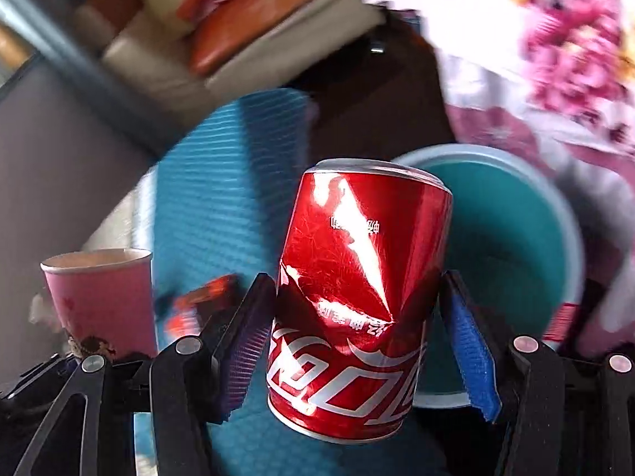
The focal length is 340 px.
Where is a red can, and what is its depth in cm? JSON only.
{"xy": [362, 260], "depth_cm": 10.2}
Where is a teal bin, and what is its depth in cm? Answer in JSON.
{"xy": [516, 242], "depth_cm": 37.3}
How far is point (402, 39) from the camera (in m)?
1.240
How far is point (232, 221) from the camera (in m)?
0.332
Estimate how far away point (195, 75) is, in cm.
101.3
